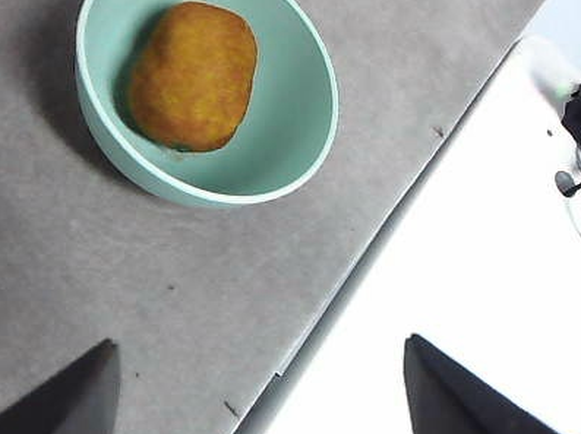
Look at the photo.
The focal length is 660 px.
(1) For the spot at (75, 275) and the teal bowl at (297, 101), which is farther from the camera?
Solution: teal bowl at (297, 101)
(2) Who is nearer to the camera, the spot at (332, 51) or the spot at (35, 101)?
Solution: spot at (35, 101)
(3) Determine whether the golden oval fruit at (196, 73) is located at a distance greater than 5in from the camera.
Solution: Yes
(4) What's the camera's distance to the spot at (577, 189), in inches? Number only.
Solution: 18.1
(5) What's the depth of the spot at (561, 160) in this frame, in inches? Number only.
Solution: 18.4
